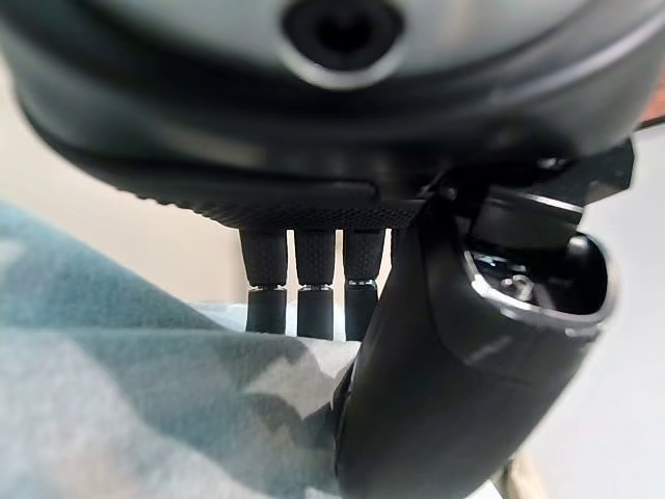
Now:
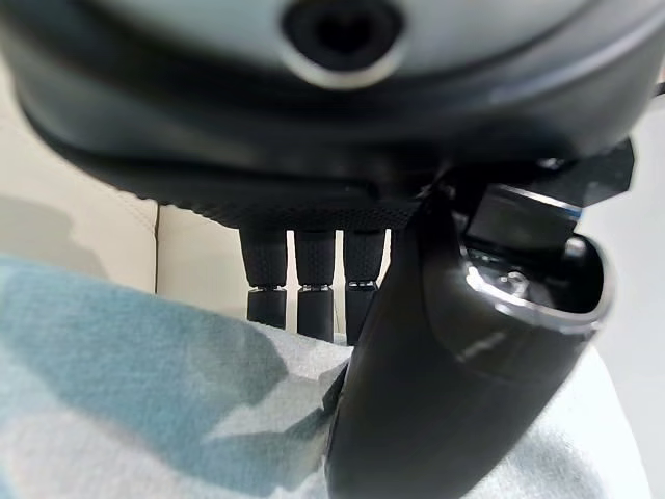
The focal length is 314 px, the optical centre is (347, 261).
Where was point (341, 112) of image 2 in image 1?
on the gripper
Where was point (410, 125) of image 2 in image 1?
on the gripper
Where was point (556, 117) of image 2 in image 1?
on the gripper
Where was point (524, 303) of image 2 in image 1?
on the gripper
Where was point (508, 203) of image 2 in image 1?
on the gripper
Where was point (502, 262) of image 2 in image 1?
on the gripper
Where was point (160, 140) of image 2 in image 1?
on the gripper
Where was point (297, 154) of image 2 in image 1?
on the gripper
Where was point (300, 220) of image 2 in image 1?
on the gripper
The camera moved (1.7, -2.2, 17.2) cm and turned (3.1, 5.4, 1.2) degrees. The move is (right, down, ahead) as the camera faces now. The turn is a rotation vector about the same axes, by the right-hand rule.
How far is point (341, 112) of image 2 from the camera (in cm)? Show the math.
Match in image 1: it moves with the camera, so can't triangulate
Depth ≈ 5.2 cm
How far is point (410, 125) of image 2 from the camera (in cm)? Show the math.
Match in image 1: it moves with the camera, so can't triangulate
Depth ≈ 5.3 cm
